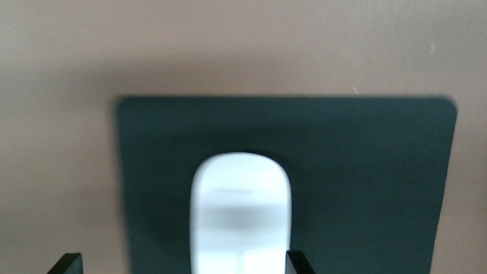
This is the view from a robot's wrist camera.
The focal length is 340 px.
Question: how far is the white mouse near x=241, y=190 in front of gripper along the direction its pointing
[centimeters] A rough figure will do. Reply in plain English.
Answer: Along the tool axis, the white mouse near x=241, y=190 sits beyond the tool tip by 4 cm.

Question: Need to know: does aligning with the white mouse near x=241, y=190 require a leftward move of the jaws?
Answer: no

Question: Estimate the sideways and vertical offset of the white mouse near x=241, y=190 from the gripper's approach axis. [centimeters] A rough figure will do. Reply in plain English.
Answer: The alignment correction needed for the white mouse near x=241, y=190 in the gripper's frame is 3 cm to the right and 2 cm up.

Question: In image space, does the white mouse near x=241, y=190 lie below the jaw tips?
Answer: No.

